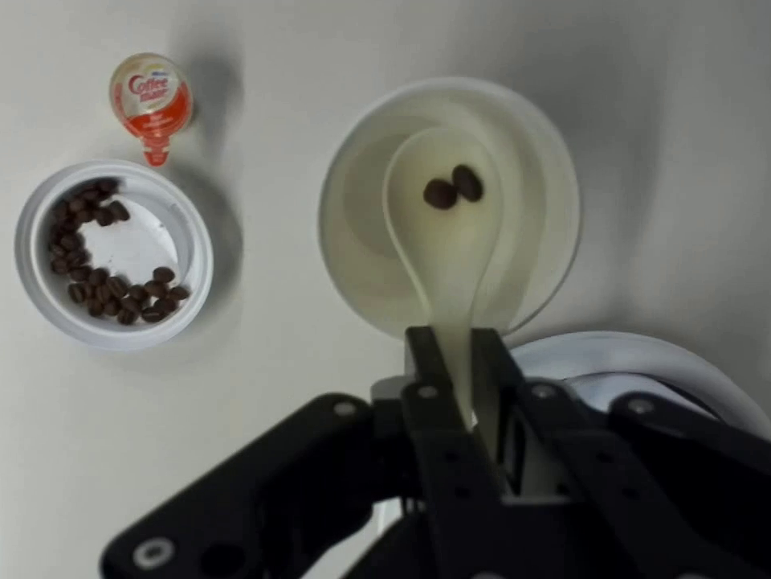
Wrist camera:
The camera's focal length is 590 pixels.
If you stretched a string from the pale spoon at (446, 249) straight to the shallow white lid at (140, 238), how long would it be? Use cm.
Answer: A string stretched from the pale spoon at (446, 249) to the shallow white lid at (140, 238) would measure 18 centimeters.
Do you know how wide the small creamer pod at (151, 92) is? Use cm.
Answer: In reality, the small creamer pod at (151, 92) is 3 centimeters wide.
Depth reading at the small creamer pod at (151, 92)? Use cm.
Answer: The small creamer pod at (151, 92) appears at a camera distance of 26 centimeters.
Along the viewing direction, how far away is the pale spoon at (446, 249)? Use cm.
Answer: The pale spoon at (446, 249) lies at roughly 18 centimeters from the camera.
